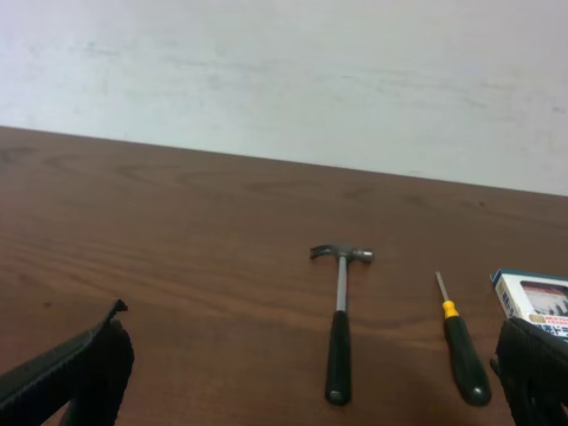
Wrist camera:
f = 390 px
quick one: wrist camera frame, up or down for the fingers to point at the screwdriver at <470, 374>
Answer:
down
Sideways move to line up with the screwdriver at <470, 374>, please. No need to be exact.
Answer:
5 inches to the right
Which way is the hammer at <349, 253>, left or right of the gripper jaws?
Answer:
right
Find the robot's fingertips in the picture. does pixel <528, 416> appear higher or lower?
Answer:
lower
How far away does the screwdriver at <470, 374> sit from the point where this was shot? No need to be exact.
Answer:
~11 inches
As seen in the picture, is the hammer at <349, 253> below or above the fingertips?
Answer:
above
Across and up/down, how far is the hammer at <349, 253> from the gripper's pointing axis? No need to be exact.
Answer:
2 inches to the right, 6 inches down
